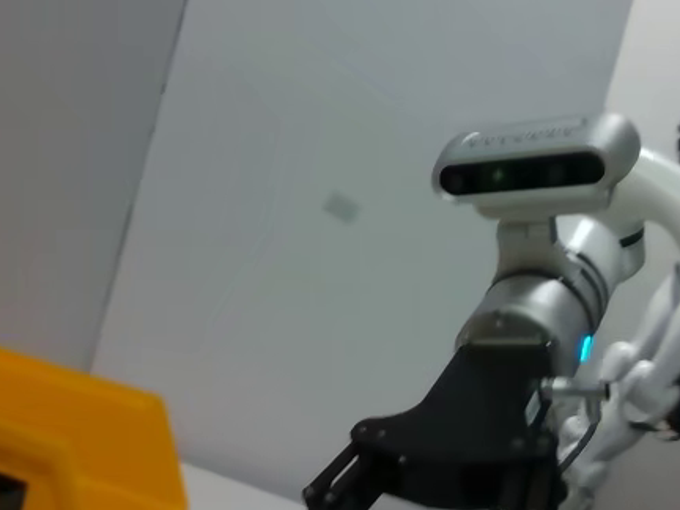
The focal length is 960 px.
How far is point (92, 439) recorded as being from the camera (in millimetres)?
602

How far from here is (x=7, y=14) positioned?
0.64 meters

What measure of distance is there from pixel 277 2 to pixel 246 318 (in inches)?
11.87

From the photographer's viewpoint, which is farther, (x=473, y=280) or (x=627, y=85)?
(x=627, y=85)

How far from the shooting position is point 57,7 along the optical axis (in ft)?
2.27

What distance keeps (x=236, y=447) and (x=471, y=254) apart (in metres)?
0.29

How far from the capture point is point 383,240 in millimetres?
898

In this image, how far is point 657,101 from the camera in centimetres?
261.5

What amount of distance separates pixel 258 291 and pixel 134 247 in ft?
0.42

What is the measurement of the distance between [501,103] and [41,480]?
565 millimetres

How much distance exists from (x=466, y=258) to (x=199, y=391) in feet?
0.93

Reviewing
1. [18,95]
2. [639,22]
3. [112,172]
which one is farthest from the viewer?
[639,22]

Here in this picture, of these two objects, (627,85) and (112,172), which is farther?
(627,85)

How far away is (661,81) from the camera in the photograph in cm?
260.9

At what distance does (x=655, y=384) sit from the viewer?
6.466 feet

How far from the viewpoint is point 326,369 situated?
0.91 m

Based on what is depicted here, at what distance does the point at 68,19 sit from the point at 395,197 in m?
0.34

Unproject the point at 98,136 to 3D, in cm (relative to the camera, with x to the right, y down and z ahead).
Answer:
(-20.6, -10.2, 80.7)

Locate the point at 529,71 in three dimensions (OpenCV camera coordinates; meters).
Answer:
(0.172, -0.167, 0.878)

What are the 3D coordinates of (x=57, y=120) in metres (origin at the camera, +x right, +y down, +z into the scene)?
(-0.220, -0.105, 0.737)

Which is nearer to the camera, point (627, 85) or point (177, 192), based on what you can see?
point (177, 192)

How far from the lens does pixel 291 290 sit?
90.8 cm

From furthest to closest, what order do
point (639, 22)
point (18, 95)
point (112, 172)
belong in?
point (639, 22) → point (112, 172) → point (18, 95)
